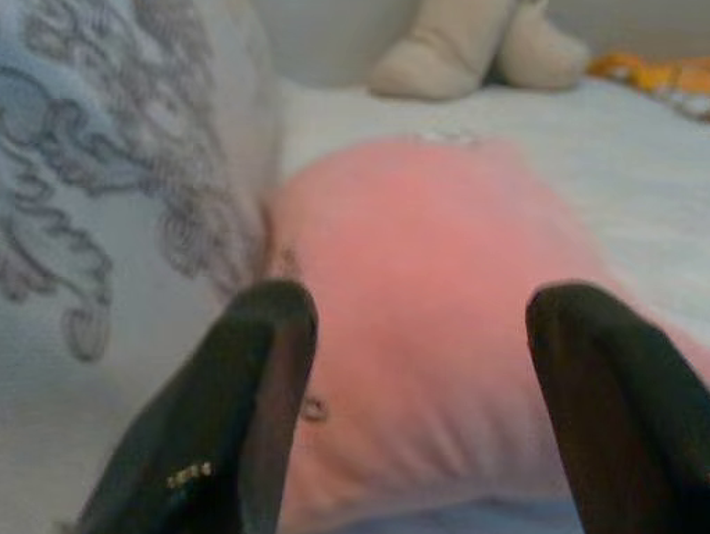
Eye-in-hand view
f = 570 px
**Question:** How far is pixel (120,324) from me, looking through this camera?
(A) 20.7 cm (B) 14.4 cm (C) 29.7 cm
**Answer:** (A)

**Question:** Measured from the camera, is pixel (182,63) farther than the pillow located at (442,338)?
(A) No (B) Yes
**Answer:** (B)

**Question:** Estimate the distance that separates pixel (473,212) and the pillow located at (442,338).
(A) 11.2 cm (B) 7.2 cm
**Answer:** (A)

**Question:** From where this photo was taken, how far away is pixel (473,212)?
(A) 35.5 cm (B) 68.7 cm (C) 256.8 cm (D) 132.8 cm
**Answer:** (A)

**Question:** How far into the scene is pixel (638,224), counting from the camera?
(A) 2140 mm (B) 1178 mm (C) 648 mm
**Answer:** (C)

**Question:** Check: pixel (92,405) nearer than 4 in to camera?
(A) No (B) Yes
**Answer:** (A)

